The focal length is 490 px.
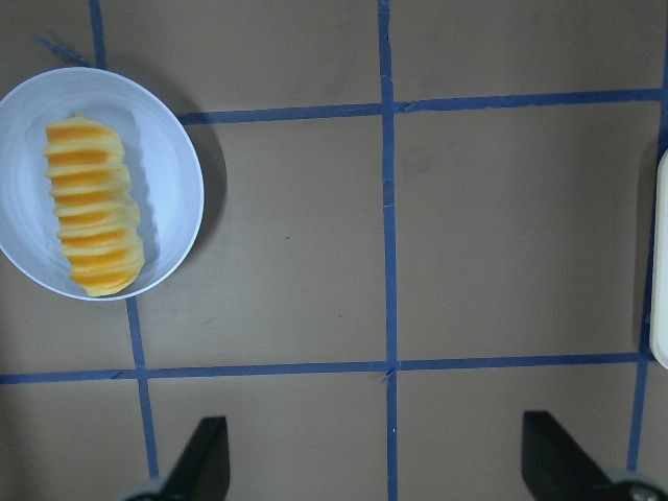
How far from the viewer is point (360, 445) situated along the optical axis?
0.485 metres

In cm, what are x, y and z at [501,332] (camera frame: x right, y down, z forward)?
(15.5, 7.7, 45.6)

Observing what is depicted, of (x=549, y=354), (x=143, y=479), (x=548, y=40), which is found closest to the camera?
(x=548, y=40)

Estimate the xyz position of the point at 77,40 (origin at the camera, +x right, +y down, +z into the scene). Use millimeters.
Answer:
(-222, -181, 415)

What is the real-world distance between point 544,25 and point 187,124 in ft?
1.026

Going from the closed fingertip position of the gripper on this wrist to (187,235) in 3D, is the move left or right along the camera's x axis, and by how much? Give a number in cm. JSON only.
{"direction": "left", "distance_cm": 14.2}

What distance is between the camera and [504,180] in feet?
1.400

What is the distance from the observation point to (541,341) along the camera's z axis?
45.7 centimetres

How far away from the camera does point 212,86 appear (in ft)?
1.372

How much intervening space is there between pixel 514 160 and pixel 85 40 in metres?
0.384

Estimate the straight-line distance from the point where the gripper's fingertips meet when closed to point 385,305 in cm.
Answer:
29.6

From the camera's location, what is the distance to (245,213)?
1.444 feet

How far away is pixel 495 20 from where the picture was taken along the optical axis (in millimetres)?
400

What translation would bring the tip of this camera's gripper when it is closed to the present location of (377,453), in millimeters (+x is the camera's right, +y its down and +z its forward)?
(29, 146, 326)

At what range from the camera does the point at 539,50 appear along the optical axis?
404 millimetres

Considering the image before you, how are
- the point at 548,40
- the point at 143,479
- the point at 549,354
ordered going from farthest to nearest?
the point at 143,479
the point at 549,354
the point at 548,40

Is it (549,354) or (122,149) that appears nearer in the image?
(122,149)

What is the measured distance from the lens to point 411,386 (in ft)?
1.543

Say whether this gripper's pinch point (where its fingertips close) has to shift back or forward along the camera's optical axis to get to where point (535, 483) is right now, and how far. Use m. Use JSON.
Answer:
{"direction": "back", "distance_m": 0.025}

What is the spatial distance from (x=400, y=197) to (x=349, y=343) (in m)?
0.146

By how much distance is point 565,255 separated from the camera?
17.27 inches

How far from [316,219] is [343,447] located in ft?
0.758

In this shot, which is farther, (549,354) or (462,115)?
(549,354)

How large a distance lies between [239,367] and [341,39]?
314mm

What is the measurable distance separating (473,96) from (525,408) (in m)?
0.299

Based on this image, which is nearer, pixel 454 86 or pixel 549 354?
pixel 454 86

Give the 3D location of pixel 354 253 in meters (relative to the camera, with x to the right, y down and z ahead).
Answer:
(0.017, 0.002, 0.444)
